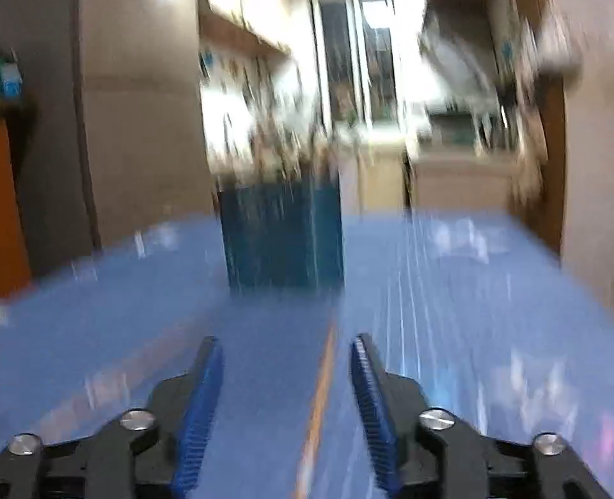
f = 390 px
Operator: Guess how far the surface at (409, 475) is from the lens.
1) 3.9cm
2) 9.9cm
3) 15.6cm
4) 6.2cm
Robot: 4)
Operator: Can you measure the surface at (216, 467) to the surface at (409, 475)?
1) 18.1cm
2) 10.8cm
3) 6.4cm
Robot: 1)
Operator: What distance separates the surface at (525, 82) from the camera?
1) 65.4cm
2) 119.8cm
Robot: 2)
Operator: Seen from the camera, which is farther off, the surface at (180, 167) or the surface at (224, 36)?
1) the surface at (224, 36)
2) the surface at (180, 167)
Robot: 1)
